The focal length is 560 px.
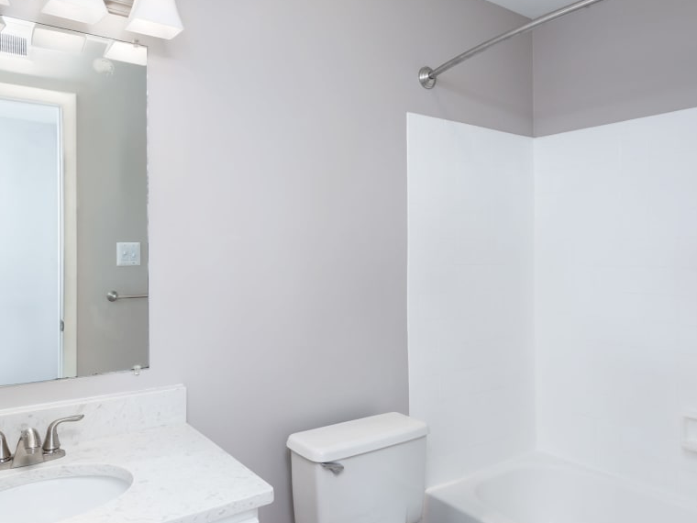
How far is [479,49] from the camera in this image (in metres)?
2.05

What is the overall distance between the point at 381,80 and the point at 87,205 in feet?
3.77

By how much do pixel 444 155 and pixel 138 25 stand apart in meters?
1.25

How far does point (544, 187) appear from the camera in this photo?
2616 millimetres

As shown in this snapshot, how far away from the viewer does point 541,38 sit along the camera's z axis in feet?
8.68

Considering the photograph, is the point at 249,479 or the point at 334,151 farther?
the point at 334,151

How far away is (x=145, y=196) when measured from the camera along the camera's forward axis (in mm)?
1618

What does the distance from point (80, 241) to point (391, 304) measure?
3.62 ft

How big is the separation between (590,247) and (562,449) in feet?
3.09

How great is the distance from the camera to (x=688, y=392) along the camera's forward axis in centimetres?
206

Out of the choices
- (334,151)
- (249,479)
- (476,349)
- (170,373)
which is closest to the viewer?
(249,479)

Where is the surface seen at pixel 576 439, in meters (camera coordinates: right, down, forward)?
(1.04, 0.81, 2.46)

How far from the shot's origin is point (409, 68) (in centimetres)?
222

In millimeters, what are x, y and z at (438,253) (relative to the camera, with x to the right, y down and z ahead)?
(375, -32, 2288)

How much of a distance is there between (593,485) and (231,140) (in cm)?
200

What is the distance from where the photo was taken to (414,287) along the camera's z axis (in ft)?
7.25

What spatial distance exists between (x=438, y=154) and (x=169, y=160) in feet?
3.65

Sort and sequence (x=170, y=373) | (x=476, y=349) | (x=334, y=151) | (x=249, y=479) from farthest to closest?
(x=476, y=349)
(x=334, y=151)
(x=170, y=373)
(x=249, y=479)

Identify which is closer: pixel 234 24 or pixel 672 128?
pixel 234 24

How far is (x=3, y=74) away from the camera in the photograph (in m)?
1.45

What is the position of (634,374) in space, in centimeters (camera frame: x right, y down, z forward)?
(118, 47, 224)

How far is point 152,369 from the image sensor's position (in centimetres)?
163
